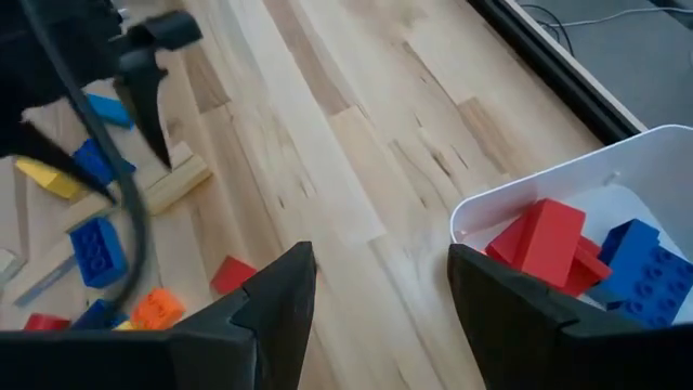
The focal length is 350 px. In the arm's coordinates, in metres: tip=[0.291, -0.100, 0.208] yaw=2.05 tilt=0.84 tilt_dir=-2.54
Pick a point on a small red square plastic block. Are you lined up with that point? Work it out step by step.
Small red square plastic block: at (234, 272)
Spot straight below the gripper: (398, 332)
Error right in the picture ≈ -0.152 m
Error up in the picture ≈ 0.054 m
Picture right, in the arm's axes = (cos(yaw), sin(yaw)) = (cos(2.05), sin(2.05)) = (-0.461, 0.887)
Picture up, in the arm's axes = (-sin(yaw), cos(yaw)) = (-0.887, -0.461)
Move = error right × picture right + error up × picture up = -0.152 × (-0.461, 0.887) + 0.054 × (-0.887, -0.461) = (0.022, -0.160) m
Target = tip + move = (0.291, -0.100) + (0.022, -0.160) = (0.313, -0.260) m
Length of the move = √(0.022² + (-0.160)²) = 0.162 m
Lined up (within 0.02 m)? 0.162 ≥ 0.02, so no
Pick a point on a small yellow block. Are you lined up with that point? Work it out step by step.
Small yellow block: at (59, 189)
Spot straight below the gripper: (398, 332)
Error right in the picture ≈ -0.360 m
Error up in the picture ≈ 0.148 m
Picture right, in the arm's axes = (cos(yaw), sin(yaw)) = (cos(2.05), sin(2.05)) = (-0.461, 0.887)
Picture up, in the arm's axes = (-sin(yaw), cos(yaw)) = (-0.887, -0.461)
Move = error right × picture right + error up × picture up = -0.360 × (-0.461, 0.887) + 0.148 × (-0.887, -0.461) = (0.035, -0.388) m
Target = tip + move = (0.291, -0.100) + (0.035, -0.388) = (0.326, -0.488) m
Length of the move = √(0.035² + (-0.388)²) = 0.390 m
Lined up (within 0.02 m)? 0.390 ≥ 0.02, so no
